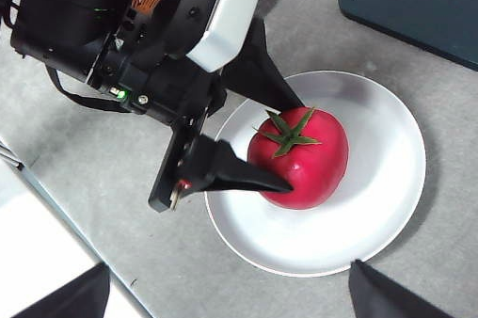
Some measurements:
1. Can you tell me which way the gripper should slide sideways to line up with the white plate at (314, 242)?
Right.
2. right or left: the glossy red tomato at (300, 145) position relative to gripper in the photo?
Right.
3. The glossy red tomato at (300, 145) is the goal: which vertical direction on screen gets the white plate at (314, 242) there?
Up.
